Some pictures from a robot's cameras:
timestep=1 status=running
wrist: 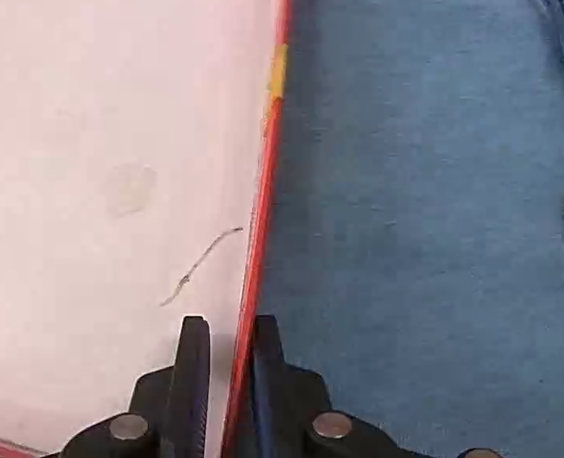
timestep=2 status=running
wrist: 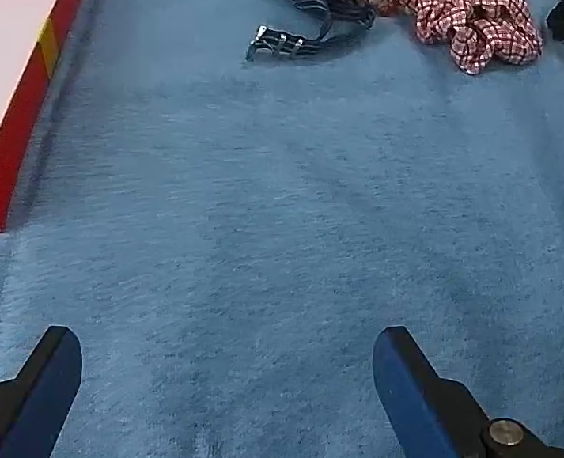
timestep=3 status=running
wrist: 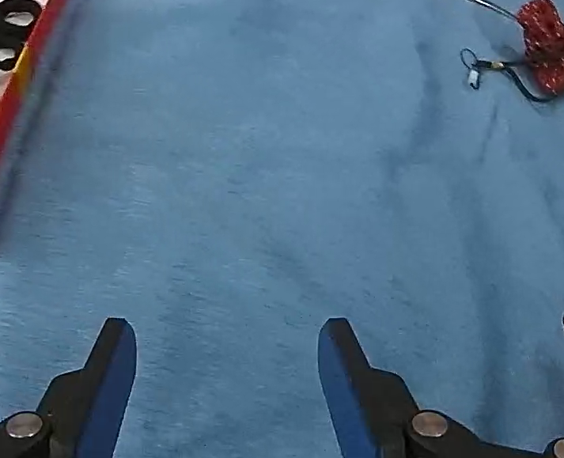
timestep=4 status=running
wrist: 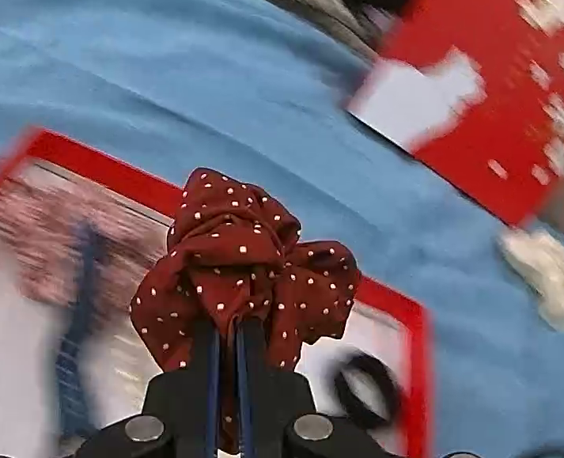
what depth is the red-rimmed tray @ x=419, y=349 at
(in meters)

0.285

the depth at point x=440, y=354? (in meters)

0.325

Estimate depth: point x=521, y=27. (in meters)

0.403

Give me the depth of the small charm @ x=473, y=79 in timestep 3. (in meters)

0.351

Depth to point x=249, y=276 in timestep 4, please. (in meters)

0.118

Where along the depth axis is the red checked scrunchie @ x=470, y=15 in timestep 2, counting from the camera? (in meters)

0.253

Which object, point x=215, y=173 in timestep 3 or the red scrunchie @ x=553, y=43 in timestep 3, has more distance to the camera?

red scrunchie @ x=553, y=43 in timestep 3

